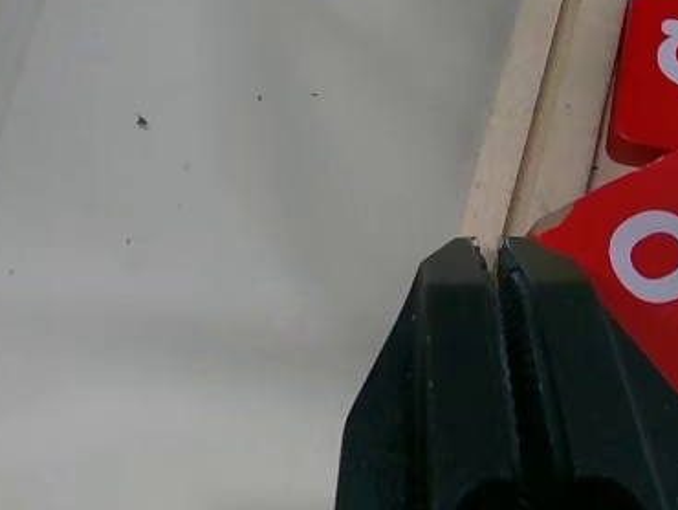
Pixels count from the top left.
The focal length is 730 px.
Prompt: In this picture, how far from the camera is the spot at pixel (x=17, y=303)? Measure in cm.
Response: About 13.1cm.

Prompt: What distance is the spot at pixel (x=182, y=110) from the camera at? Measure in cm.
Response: Close to 13.7cm.

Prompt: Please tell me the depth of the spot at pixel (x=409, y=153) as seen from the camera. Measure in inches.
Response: Approximately 5.0in.

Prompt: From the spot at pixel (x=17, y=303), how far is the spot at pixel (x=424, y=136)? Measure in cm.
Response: 7.6cm or so.

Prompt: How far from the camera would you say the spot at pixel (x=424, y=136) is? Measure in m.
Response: Roughly 0.127m from the viewpoint.

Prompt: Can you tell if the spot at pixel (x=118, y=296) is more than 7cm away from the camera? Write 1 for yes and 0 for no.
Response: 1

